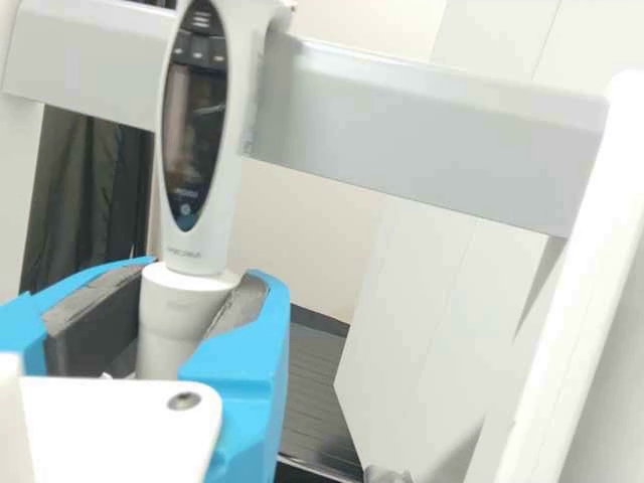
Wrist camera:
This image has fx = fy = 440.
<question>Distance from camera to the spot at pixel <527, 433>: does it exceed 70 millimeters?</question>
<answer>yep</answer>
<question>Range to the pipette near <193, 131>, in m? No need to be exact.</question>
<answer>0.11 meters</answer>
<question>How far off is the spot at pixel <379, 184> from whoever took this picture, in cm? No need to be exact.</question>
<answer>17 centimeters</answer>
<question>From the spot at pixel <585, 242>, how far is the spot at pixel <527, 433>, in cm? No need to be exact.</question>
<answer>7 centimeters</answer>
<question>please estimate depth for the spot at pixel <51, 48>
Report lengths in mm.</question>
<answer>198 millimeters</answer>
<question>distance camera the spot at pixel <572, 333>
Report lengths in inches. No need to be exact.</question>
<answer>6 inches</answer>
